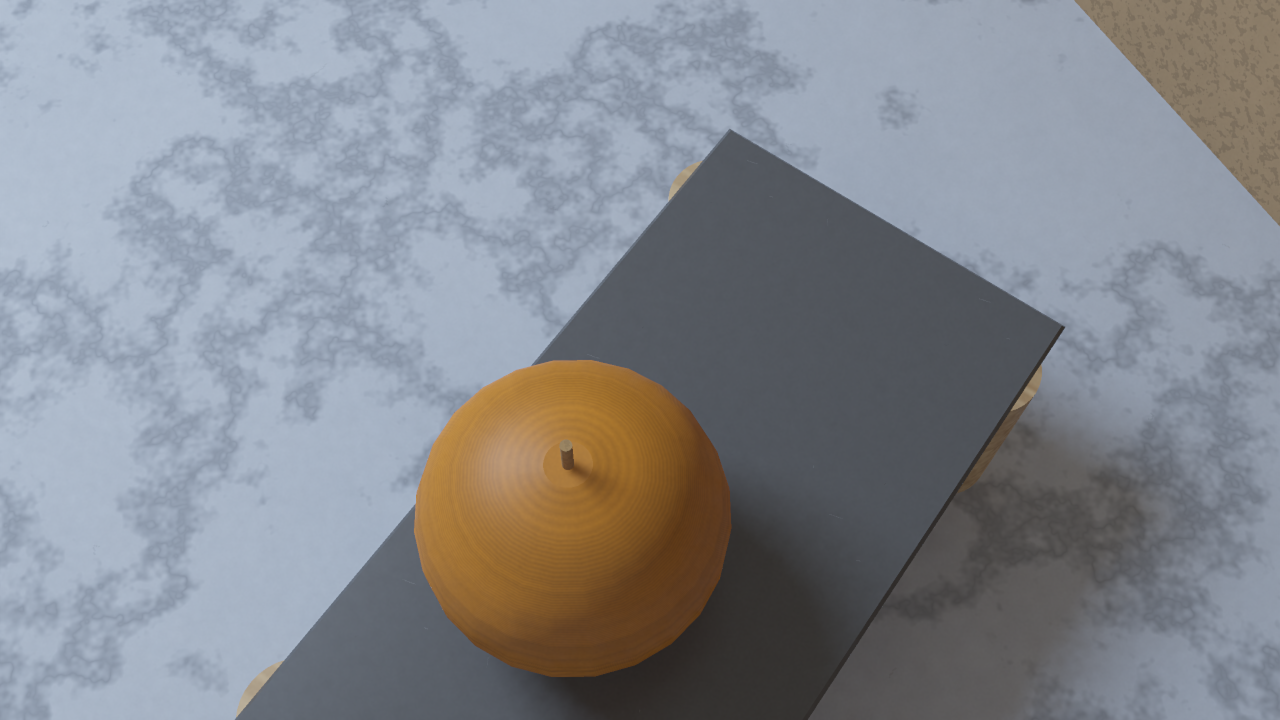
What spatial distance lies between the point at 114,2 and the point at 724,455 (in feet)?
0.961

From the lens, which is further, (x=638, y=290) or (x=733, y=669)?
(x=638, y=290)

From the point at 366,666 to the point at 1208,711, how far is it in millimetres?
232

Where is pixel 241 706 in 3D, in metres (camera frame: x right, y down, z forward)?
(-0.093, 0.081, 0.316)

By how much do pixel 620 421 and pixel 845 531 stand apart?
0.083 meters

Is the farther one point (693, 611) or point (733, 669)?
point (733, 669)

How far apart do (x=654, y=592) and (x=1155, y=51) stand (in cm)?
29.5

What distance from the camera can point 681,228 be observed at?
14.64 inches

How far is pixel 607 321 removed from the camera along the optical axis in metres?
0.359

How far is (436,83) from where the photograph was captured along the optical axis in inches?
18.46

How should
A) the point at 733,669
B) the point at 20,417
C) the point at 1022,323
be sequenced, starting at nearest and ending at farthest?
the point at 733,669 → the point at 1022,323 → the point at 20,417

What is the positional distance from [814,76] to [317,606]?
0.795ft

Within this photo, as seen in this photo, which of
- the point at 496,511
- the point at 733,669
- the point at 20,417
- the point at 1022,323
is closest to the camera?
the point at 496,511

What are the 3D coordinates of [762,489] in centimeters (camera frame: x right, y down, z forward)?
(3.1, 3.2, 33.9)

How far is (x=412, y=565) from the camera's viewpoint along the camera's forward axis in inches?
13.00

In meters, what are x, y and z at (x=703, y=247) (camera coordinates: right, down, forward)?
(0.017, -0.031, 0.369)

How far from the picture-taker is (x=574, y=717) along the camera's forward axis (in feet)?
1.033

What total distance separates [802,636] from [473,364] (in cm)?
14.9

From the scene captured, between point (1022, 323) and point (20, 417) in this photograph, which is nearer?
point (1022, 323)

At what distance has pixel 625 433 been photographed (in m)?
0.278

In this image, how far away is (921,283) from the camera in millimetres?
365

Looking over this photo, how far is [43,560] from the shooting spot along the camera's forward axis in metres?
0.395

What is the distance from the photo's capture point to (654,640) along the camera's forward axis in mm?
284
